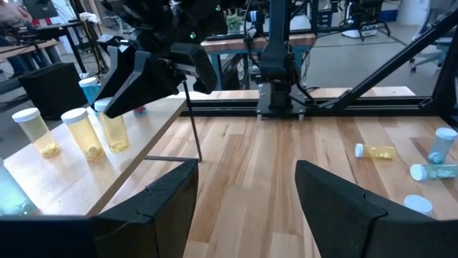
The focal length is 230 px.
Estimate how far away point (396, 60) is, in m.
0.484
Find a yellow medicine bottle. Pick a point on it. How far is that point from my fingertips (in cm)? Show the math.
Where the fingertips would meet: pixel (252, 171), depth ≈ 11.0 cm
Yellow medicine bottle: pixel (74, 117), depth ≈ 26.3 cm
Forward = object depth − fingertip depth = 26.3 − 11.0 = 15.3 cm
Right of the fingertips ≈ -18.9 cm
Down from the fingertips ≈ -3.4 cm
Distance = √(forward² + right² + down²) = √(15.3² + (-18.9)² + (-3.4)²) = 24.6 cm
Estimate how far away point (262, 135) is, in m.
0.549
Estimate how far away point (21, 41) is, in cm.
292.9
